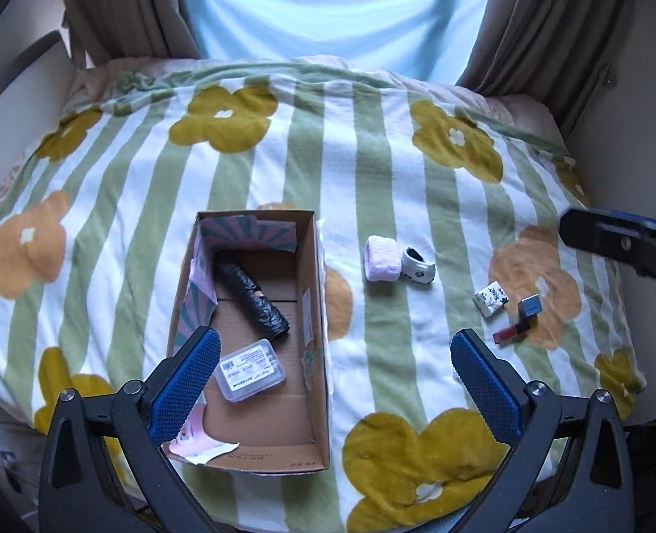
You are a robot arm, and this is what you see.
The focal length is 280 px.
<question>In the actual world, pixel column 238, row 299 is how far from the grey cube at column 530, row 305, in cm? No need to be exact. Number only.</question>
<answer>50</answer>
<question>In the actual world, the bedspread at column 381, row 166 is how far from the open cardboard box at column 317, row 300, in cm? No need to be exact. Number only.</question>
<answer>32</answer>
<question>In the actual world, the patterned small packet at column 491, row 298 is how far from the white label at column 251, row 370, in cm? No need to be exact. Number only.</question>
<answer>40</answer>
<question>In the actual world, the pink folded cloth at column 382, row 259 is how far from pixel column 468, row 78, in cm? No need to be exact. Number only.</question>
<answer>80</answer>
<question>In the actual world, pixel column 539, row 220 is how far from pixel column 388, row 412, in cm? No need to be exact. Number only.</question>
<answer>51</answer>
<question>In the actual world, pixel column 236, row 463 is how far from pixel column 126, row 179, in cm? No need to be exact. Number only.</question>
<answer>53</answer>
